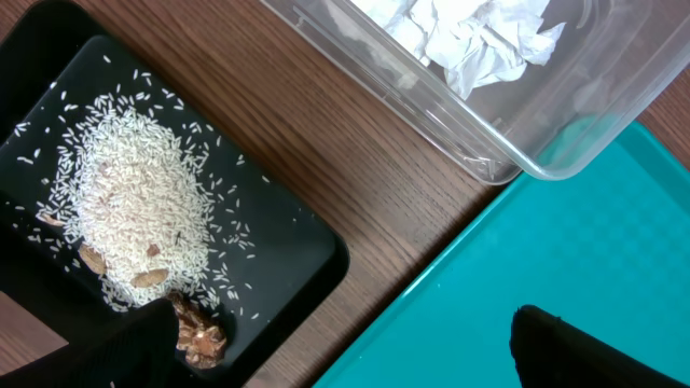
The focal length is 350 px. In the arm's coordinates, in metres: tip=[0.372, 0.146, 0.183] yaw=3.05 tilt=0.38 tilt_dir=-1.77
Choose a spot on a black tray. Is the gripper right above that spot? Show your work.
Black tray: pixel (56, 46)
Going straight down, the gripper lands at: (335, 218)
Gap right in the picture ≈ -0.202 m
Gap up in the picture ≈ 0.127 m
Picture right, in the arm's axes = (cos(yaw), sin(yaw)) = (cos(3.05), sin(3.05)) = (-0.996, 0.091)
Picture up, in the arm's axes = (-sin(yaw), cos(yaw)) = (-0.091, -0.996)
Move = gap right × picture right + gap up × picture up = -0.202 × (-0.996, 0.091) + 0.127 × (-0.091, -0.996) = (0.190, -0.145) m
New position = tip + move = (0.372, 0.146) + (0.190, -0.145) = (0.562, 0.001) m
Length of the move = √(0.190² + (-0.145)²) = 0.239 m
Lined up (within 0.02 m)? 0.239 ≥ 0.02, so no
